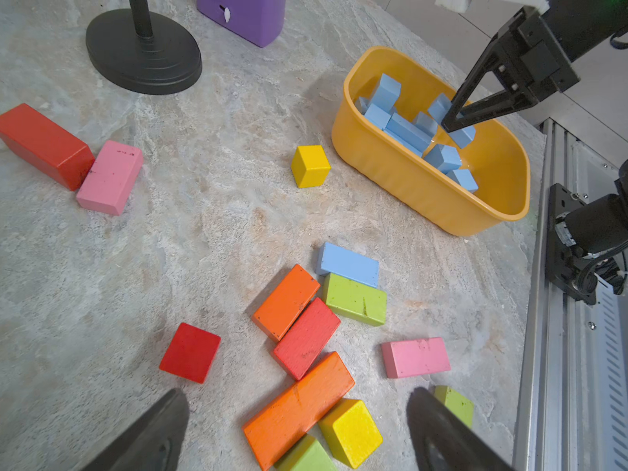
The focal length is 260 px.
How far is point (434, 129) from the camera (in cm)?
34.2
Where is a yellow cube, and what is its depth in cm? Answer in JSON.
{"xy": [348, 427], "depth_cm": 17.9}
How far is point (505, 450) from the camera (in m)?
0.238
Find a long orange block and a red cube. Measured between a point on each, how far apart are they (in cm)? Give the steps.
Long orange block: pixel (293, 413), depth ~ 18.6 cm
Red cube: pixel (191, 352), depth ~ 16.9 cm
Gap across the image ~ 8.0 cm
Depth gap = 18.6 - 16.9 = 1.7 cm
Straight-line distance = sqrt(gap across the image**2 + depth gap**2) = sqrt(8.0**2 + 1.7**2) = 8.2 cm
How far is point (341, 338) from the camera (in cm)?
23.1
